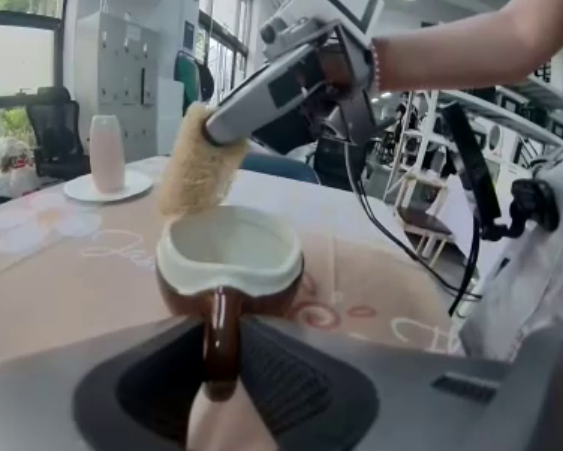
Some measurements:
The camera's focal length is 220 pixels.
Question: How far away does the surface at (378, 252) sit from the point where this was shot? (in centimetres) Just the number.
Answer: 30.1

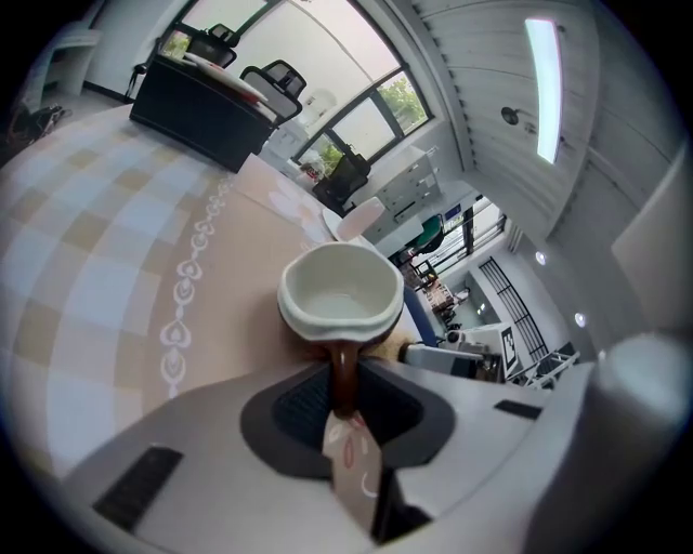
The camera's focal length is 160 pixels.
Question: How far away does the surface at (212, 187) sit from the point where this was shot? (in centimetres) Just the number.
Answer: 15.5

